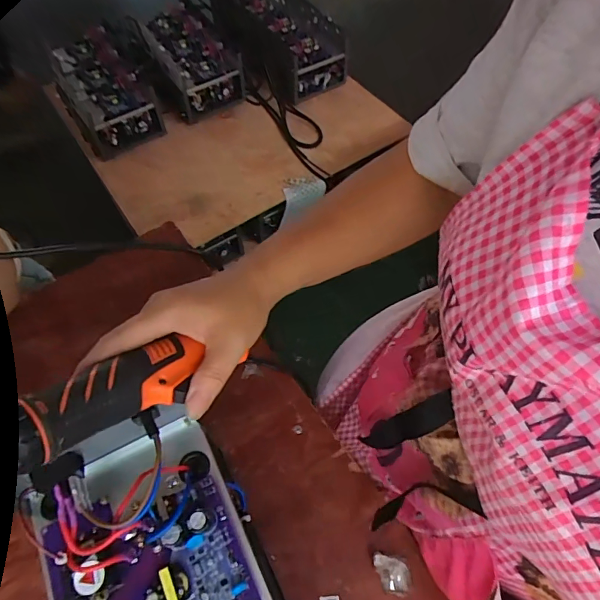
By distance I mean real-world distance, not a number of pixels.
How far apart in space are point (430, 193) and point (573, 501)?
0.27m

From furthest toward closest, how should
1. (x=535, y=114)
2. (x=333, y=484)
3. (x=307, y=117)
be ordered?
1. (x=307, y=117)
2. (x=333, y=484)
3. (x=535, y=114)

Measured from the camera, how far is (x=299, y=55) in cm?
140.4

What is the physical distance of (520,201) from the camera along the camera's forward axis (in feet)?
0.71

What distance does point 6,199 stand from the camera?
1.77 m

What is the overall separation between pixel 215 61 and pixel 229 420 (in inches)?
48.12

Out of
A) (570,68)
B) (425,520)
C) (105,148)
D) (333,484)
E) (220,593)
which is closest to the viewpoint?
(570,68)

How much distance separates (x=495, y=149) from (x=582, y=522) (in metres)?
0.20

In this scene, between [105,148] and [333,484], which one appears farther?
[105,148]

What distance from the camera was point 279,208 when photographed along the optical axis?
53.02 inches

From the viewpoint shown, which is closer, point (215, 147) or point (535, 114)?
point (535, 114)

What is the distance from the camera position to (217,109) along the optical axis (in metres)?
1.43

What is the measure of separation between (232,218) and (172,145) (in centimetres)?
30.4

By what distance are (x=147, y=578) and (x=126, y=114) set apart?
4.129 ft

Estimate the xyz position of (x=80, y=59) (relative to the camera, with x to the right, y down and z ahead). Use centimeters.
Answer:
(-67.9, -74.4, 133.3)

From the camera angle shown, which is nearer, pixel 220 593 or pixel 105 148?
pixel 220 593

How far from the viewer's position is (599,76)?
0.637ft

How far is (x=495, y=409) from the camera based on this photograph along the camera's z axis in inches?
8.85

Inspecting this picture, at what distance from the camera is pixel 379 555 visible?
0.43 meters

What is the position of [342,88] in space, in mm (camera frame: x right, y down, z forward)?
(157, -773, 1577)

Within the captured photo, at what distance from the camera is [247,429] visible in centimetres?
50.8

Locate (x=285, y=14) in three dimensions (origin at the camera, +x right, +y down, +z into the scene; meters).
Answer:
(-0.051, -0.983, 1.483)

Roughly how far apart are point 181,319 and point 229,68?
1355 millimetres
